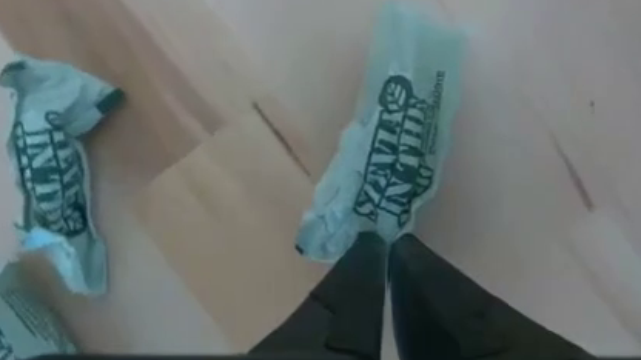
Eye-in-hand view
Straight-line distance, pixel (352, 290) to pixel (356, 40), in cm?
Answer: Approximately 5.4 cm.
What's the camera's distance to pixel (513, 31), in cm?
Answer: The depth is 10.1 cm.
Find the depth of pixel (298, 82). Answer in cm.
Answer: That's 10.7 cm.
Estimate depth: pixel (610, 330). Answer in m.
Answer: 0.108 m from the camera.
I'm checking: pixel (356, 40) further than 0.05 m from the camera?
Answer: yes
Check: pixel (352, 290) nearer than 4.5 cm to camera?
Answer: no
